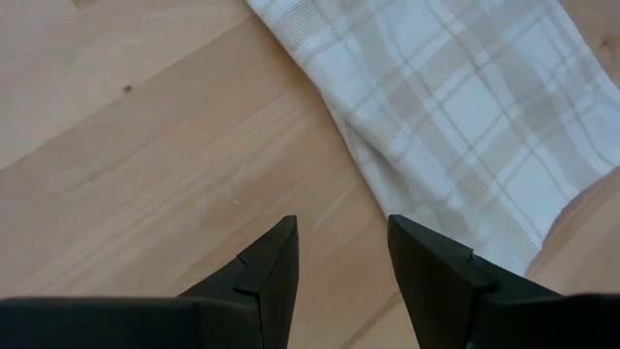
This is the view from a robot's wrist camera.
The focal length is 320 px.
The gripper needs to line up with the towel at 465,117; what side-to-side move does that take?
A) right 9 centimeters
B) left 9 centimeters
A)
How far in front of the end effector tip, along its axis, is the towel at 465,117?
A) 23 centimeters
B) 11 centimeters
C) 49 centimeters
B)
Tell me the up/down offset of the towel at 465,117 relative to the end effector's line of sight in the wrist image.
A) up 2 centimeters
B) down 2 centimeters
A)
